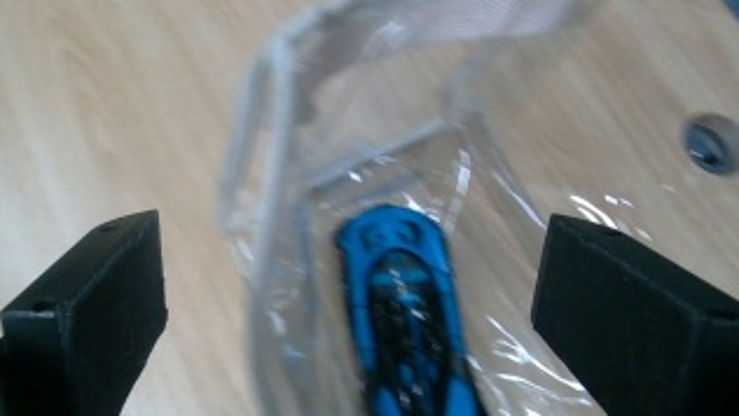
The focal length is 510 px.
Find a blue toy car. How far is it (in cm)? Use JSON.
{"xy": [412, 337], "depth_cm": 29.1}
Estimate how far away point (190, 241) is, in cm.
32.9
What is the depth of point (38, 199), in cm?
33.2
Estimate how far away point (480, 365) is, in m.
0.315
